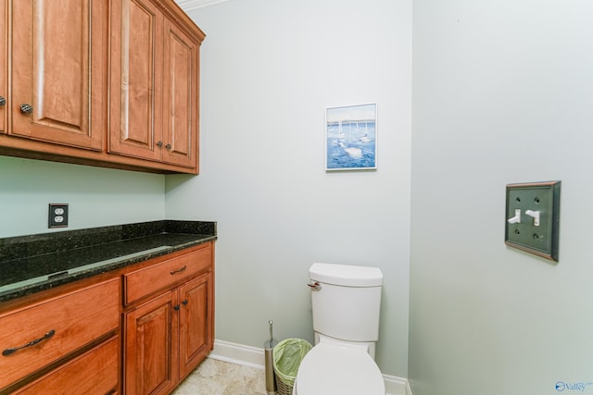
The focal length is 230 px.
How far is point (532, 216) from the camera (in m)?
0.464
